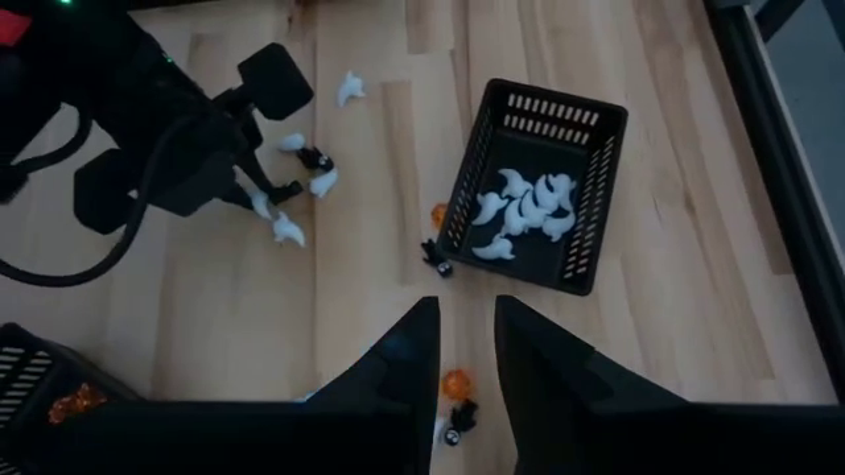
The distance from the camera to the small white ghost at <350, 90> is 413mm.
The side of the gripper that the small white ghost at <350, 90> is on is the left.
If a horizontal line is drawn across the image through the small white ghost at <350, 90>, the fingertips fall below it.
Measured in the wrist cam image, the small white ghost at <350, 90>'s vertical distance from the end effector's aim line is 43mm up.
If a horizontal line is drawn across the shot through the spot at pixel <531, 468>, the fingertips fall above it.
